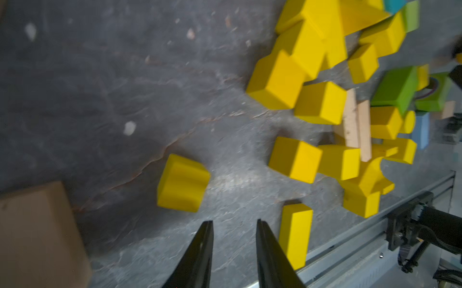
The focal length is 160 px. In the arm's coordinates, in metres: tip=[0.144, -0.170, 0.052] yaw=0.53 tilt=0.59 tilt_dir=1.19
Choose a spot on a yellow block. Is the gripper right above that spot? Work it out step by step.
Yellow block: pixel (297, 213)
Where the gripper would land: (209, 200)
Offset right in the image: about 0.086 m
Offset up in the image: about -0.026 m
Image right, in the arm's axes = (cos(yaw), sin(yaw)) = (cos(0.53), sin(0.53)) = (0.863, 0.506)
Image up, in the arm's axes = (-sin(yaw), cos(yaw)) = (-0.506, 0.863)
Move = offset right * image right + offset up * image up = 0.086 * (0.863, 0.506) + (-0.026) * (-0.506, 0.863) = (0.087, 0.021) m
Goal = tip + move = (0.144, -0.170) + (0.087, 0.021) = (0.231, -0.149) m
Length of the move = sqrt(0.087^2 + 0.021^2) = 0.089 m
Lined up (within 0.02 m)? 0.089 >= 0.02, so no
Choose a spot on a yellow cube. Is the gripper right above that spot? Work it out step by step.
Yellow cube: pixel (278, 76)
Where the gripper would land: (209, 200)
Offset right in the image: about 0.043 m
Offset up in the image: about 0.089 m
Image right, in the arm's axes = (cos(yaw), sin(yaw)) = (cos(0.53), sin(0.53)) = (0.863, 0.506)
Image up, in the arm's axes = (-sin(yaw), cos(yaw)) = (-0.506, 0.863)
Move = offset right * image right + offset up * image up = 0.043 * (0.863, 0.506) + 0.089 * (-0.506, 0.863) = (-0.008, 0.099) m
Goal = tip + move = (0.144, -0.170) + (-0.008, 0.099) = (0.136, -0.071) m
Length of the move = sqrt((-0.008)^2 + 0.099^2) = 0.099 m
Lined up (within 0.02 m)? 0.099 >= 0.02, so no
